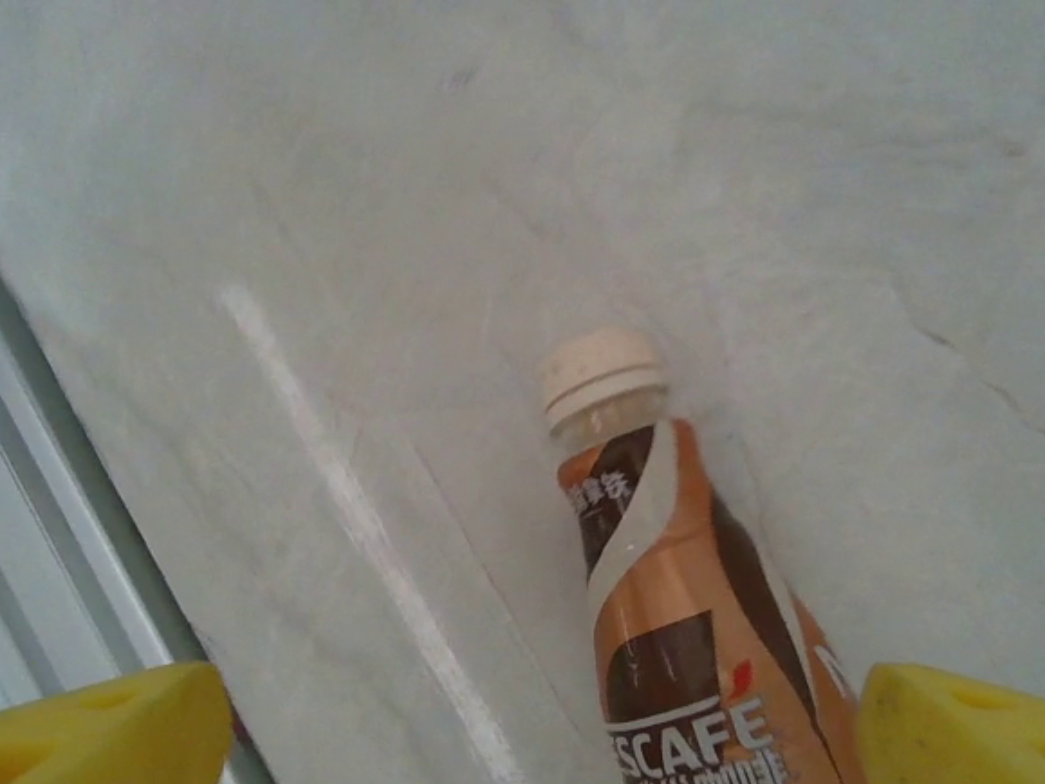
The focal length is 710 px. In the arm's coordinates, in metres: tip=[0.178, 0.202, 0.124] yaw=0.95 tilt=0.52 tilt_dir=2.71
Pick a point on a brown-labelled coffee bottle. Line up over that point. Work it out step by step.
Brown-labelled coffee bottle: pixel (697, 669)
Going straight down, the gripper lands at: (578, 596)
Offset right in the image ≈ 0.026 m
Offset up in the image ≈ -0.012 m
Image right, in the arm's axes = (cos(yaw), sin(yaw)) = (cos(0.95), sin(0.95)) = (0.582, 0.813)
Image up, in the arm's axes = (-sin(yaw), cos(yaw)) = (-0.813, 0.582)
Move = offset right · image right + offset up · image up = 0.026 · (0.582, 0.813) + (-0.012) · (-0.813, 0.582) = (0.025, 0.014) m
Target = tip + move = (0.178, 0.202) + (0.025, 0.014) = (0.203, 0.216) m
Distance to move = √(0.025² + 0.014²) = 0.029 m
Lined up before moving (within 0.02 m)? 0.029 ≥ 0.02, so no
